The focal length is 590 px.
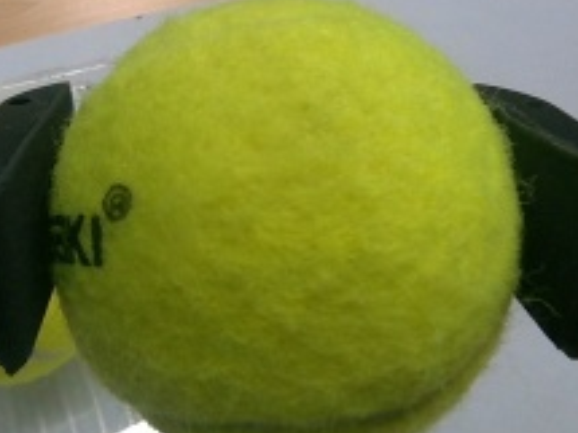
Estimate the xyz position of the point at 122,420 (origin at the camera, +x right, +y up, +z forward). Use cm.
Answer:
(-6.2, -7.5, 21.6)

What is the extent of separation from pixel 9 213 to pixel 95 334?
2.1 cm

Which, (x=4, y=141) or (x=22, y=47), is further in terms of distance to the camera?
(x=22, y=47)

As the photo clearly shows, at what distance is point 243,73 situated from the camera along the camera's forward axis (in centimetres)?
7.4

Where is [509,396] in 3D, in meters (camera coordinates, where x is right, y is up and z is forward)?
(0.087, -0.072, 0.248)

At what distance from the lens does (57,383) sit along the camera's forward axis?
218 millimetres

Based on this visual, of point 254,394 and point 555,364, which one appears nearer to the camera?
point 254,394

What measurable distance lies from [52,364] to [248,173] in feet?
0.509

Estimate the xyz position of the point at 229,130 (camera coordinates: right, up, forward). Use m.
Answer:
(-0.007, 0.011, 0.071)

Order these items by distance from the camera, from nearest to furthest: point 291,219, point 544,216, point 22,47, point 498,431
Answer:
1. point 291,219
2. point 544,216
3. point 498,431
4. point 22,47

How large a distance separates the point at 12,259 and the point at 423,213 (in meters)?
0.055

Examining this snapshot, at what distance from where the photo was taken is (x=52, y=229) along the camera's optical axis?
8.8cm

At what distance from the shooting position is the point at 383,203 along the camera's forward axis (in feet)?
0.231

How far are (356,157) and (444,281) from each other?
0.73 inches

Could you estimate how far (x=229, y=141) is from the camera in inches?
2.79

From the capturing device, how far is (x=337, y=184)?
70 mm

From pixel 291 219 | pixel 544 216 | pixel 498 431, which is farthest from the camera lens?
pixel 498 431

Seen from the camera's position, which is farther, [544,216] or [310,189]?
[544,216]

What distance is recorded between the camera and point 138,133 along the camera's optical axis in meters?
0.075

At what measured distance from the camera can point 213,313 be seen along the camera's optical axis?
0.233 ft

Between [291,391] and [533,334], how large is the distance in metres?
0.220

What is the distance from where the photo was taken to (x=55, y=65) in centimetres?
31.4
